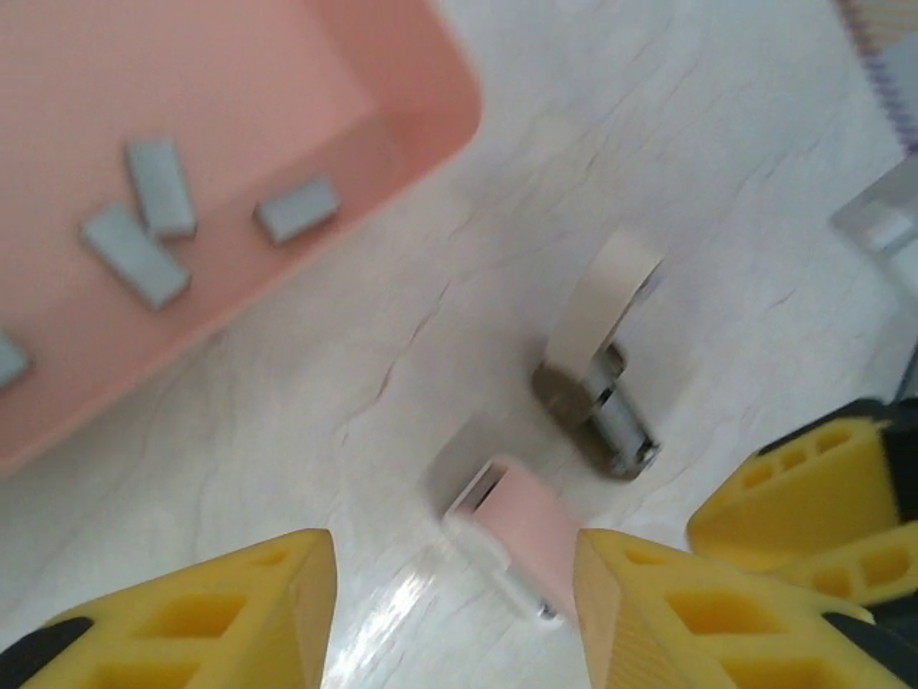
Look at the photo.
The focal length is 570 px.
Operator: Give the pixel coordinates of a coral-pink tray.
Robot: (409,137)
